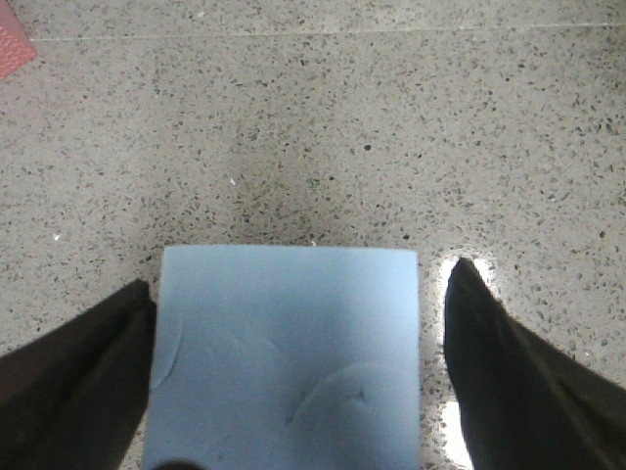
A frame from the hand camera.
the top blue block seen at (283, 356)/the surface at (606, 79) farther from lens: surface at (606, 79)
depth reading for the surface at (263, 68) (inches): 10
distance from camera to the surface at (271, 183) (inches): 9
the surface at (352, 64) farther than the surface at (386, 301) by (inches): 6
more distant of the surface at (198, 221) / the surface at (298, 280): surface at (198, 221)
